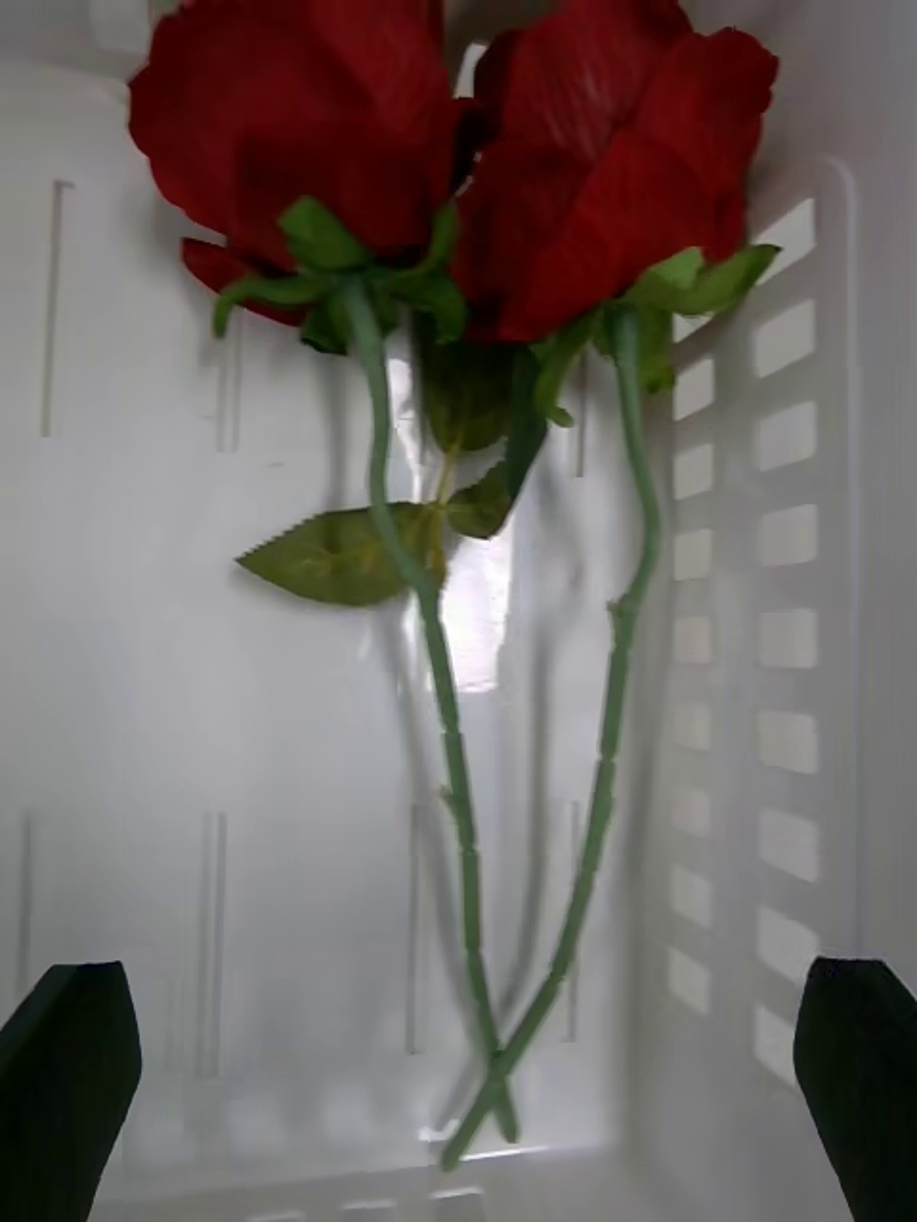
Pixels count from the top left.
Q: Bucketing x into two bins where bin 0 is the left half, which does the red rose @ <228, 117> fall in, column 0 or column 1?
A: Column 0
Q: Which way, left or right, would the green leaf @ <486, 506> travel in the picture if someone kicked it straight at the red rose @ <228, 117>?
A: Left
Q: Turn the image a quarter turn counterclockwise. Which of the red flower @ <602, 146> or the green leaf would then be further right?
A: The green leaf
